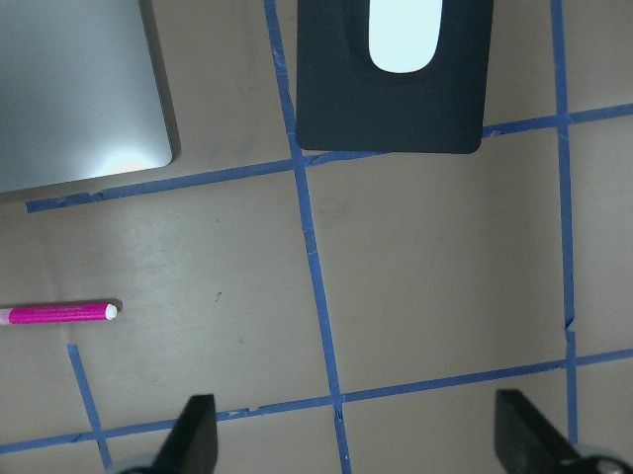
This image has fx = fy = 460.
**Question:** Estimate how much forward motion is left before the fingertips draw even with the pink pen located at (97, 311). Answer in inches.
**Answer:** 10.4in more.

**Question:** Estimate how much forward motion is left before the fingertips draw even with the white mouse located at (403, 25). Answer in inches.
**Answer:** 9.5in more.

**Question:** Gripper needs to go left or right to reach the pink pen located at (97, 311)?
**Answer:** Going by the photo, left.

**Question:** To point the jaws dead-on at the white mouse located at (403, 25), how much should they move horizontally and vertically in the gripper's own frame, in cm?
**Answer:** The gripper should go 5.7cm right and 20.6cm up.

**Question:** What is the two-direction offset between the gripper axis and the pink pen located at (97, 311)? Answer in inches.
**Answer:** Move the gripper 8.6in left and 1.6in down.

